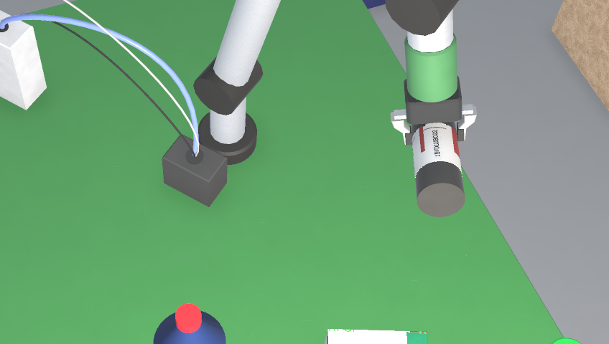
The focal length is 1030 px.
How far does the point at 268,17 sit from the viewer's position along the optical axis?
136.5cm

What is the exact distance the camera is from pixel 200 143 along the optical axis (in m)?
1.60

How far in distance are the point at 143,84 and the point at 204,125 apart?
0.505ft

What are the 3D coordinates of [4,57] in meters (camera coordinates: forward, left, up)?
(1.594, 0.463, 0.177)

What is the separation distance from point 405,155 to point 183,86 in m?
0.41

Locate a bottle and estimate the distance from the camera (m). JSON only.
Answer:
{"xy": [437, 168], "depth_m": 1.291}

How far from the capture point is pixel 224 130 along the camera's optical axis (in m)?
1.62

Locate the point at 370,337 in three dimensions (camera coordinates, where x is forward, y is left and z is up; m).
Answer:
(1.459, -0.094, -0.234)

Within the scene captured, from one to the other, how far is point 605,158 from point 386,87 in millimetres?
1176

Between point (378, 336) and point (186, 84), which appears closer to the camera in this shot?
point (378, 336)

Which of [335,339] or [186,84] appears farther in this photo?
[186,84]

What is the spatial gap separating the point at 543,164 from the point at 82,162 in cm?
145.2

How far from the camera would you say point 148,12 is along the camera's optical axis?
1.83 metres

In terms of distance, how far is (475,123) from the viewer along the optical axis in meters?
2.78

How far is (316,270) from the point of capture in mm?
1579

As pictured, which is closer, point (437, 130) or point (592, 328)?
point (437, 130)

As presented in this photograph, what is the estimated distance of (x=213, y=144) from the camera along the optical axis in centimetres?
164.7

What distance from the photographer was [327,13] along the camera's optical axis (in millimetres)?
1858
